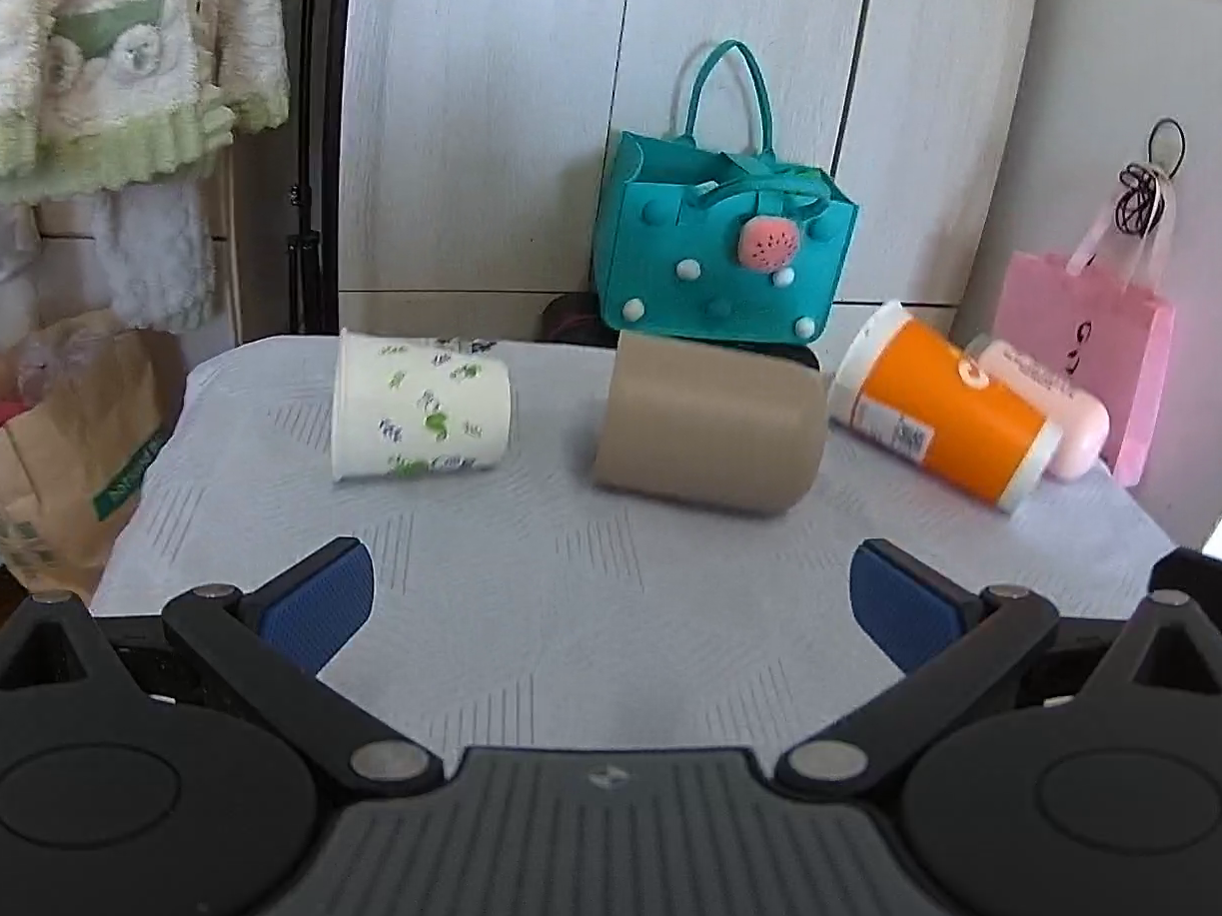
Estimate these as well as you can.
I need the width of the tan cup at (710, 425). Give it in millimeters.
104 millimeters
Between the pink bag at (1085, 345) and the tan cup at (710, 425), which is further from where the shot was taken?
the pink bag
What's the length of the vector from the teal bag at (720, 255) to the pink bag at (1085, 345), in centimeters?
54.6 centimeters
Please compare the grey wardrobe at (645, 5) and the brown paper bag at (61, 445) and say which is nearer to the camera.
the brown paper bag
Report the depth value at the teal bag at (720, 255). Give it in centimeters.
83.8 centimeters
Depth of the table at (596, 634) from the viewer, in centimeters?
28.0 centimeters
